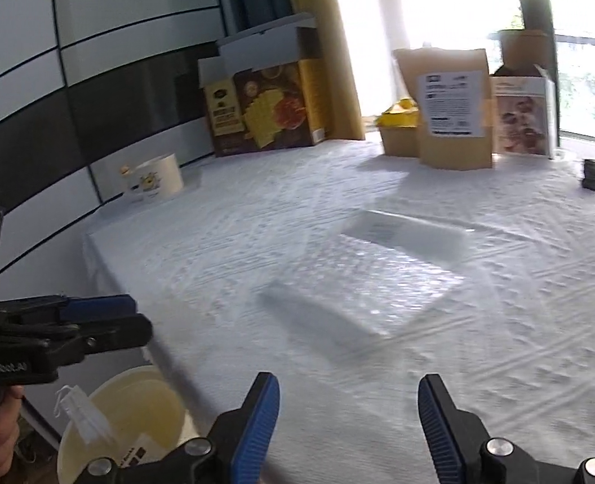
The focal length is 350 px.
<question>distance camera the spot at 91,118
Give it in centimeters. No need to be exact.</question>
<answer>81 cm.</answer>
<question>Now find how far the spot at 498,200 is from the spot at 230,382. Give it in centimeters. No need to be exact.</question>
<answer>32 cm.</answer>
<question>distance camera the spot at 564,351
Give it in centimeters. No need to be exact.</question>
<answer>14 cm.</answer>
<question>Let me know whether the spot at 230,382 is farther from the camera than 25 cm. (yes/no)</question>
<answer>No.</answer>
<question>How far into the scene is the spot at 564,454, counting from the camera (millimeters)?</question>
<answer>89 mm.</answer>
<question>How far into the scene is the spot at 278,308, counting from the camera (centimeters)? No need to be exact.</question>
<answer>25 cm.</answer>
